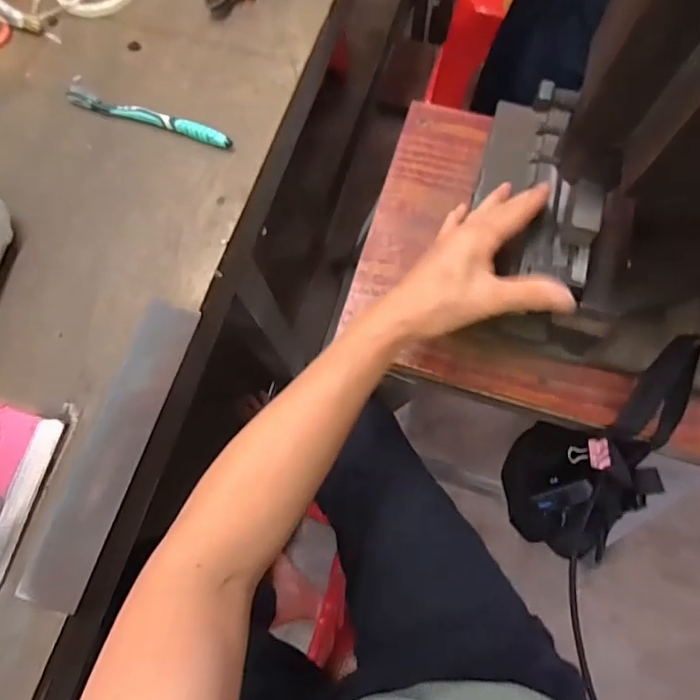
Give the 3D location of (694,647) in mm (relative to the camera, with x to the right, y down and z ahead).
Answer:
(657, 562, 987)

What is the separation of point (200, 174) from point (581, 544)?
53.9cm

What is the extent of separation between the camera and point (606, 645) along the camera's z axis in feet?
3.263

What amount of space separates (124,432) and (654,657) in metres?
1.075

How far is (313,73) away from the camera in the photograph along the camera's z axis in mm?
549

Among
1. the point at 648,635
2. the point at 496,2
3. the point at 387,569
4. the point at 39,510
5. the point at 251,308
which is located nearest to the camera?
the point at 39,510

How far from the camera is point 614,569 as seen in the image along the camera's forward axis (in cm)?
101.0

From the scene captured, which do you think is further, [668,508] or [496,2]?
[668,508]

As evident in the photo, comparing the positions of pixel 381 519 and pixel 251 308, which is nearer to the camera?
pixel 381 519

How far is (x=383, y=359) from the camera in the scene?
355 millimetres

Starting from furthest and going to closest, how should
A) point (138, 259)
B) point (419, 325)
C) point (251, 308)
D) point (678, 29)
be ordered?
point (251, 308) → point (138, 259) → point (419, 325) → point (678, 29)

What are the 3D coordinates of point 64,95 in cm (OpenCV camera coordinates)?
(-30.1, -27.0, 53.5)

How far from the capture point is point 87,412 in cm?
44.5

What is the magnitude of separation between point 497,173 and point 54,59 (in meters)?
0.489

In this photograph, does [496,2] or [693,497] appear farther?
[693,497]

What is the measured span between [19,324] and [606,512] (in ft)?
1.932

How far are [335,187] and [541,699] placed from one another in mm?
947

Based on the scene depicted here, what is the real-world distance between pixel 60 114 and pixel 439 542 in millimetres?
587

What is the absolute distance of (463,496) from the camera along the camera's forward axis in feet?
3.546

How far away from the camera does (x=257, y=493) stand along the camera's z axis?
0.328 metres

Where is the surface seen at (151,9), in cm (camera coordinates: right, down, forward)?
(-22.3, -38.5, 56.0)

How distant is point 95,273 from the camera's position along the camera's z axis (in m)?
0.476

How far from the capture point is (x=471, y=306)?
0.349 metres
